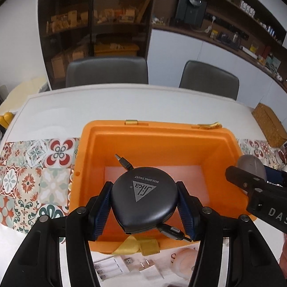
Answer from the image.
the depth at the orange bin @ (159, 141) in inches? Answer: around 9.8 inches
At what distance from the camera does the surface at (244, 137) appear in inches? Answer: around 18.5 inches
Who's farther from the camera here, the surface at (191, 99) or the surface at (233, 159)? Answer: the surface at (191, 99)
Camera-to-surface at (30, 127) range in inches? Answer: around 14.6 inches
